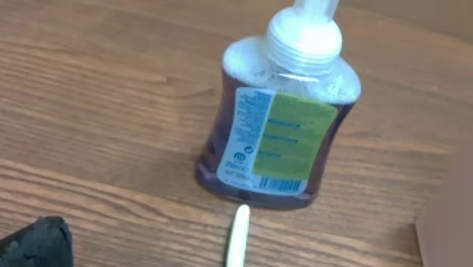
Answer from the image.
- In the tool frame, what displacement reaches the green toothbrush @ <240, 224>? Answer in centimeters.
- 4.0 cm left, 13.3 cm down, 14.4 cm forward.
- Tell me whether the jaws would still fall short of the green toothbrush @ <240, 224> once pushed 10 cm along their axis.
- Yes.
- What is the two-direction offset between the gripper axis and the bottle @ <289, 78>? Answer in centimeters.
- 1.1 cm left, 4.4 cm down.
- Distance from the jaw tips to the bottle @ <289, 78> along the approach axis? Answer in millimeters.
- About 158 mm.
